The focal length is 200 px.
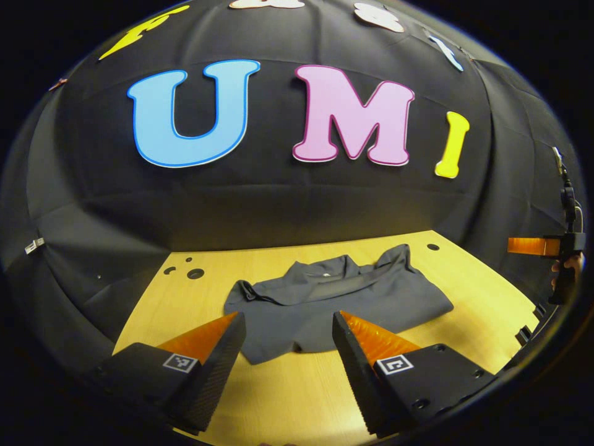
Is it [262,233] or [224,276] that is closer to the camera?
[224,276]

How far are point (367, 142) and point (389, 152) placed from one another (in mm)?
80

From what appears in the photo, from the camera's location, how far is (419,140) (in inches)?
19.09

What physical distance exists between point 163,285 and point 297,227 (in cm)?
45.2

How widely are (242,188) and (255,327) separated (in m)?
0.375

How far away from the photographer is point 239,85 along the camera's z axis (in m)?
0.336

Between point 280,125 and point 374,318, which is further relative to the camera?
point 280,125

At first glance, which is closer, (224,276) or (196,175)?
(196,175)

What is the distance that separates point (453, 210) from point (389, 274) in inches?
21.39

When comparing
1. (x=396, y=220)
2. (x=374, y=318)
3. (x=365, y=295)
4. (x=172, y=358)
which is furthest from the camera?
(x=396, y=220)

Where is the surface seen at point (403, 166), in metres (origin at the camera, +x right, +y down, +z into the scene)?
(0.333, -0.198, 0.530)

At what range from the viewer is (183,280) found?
18.65 inches

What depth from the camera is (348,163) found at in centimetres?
49.8

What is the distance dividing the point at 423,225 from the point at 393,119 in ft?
1.660

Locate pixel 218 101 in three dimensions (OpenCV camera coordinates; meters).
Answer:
(-0.175, -0.316, 0.347)

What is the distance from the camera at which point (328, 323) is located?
34.5 cm

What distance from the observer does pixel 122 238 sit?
1.532ft

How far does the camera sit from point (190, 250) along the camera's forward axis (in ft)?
1.981

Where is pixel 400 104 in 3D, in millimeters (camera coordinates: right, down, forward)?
(298, -384, 414)

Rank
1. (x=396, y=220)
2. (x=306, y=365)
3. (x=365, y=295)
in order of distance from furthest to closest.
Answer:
(x=396, y=220), (x=365, y=295), (x=306, y=365)

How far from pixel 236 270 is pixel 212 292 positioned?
0.374ft

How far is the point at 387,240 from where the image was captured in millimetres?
695

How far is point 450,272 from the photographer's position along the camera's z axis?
488 mm
